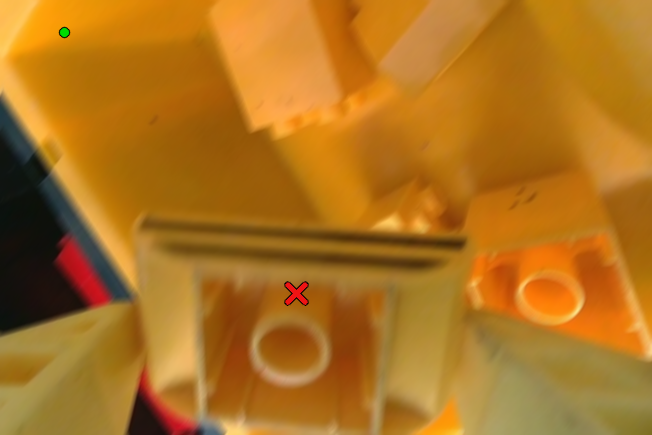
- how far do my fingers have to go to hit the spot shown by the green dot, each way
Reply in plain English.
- To get to the spot shown by the green dot: 59 millimetres to the left, 52 millimetres up and 47 millimetres forward.
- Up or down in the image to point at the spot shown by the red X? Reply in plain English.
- Direction: up.
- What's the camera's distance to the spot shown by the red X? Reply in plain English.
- 74 millimetres or so.
